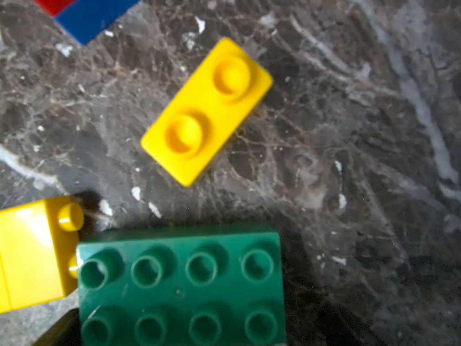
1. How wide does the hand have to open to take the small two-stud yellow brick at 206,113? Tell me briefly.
Probably around 0.6 in.
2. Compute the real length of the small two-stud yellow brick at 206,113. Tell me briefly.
Maybe 1.2 in.
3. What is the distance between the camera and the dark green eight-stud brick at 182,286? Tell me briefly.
The depth is 3.2 in.
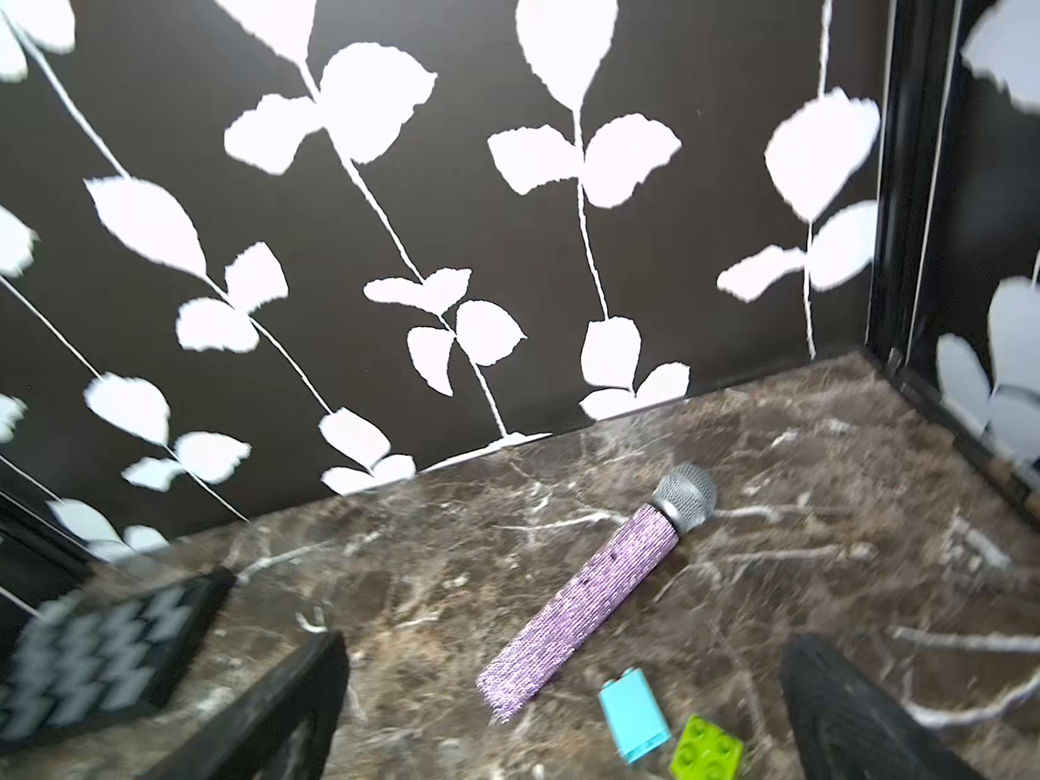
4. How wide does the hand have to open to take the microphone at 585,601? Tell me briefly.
Probably around 1.5 in.
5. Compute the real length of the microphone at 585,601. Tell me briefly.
Maybe 9.2 in.
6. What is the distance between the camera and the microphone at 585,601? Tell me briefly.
The depth is 13.1 in.
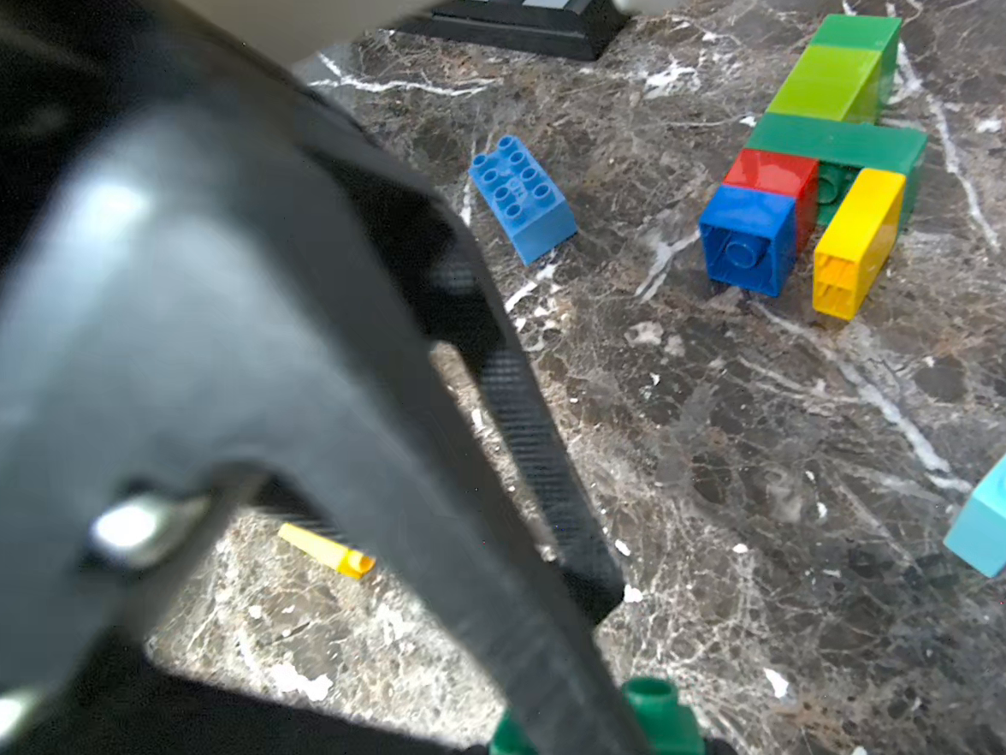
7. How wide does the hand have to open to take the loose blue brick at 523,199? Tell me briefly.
Probably around 1.3 in.
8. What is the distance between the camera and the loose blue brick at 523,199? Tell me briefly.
The depth is 11.3 in.
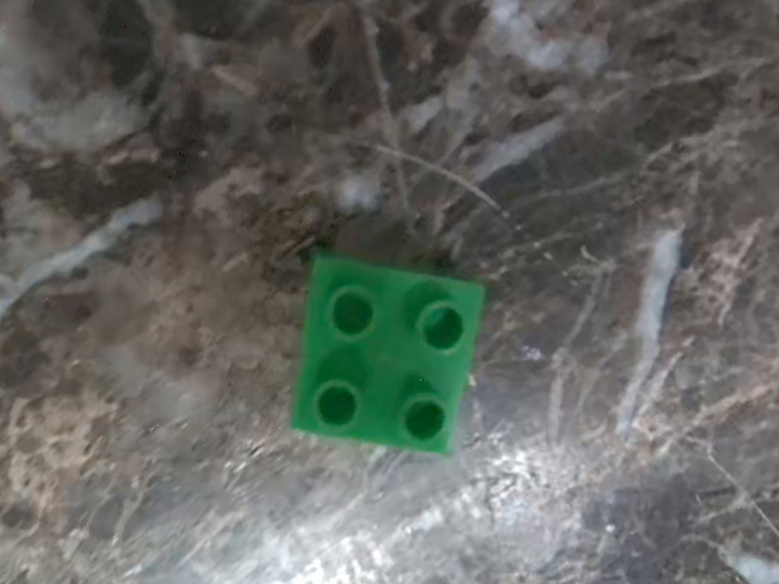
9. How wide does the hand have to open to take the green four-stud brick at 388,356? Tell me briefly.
Probably around 1.2 in.
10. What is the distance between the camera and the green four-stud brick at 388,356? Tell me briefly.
The depth is 4.3 in.
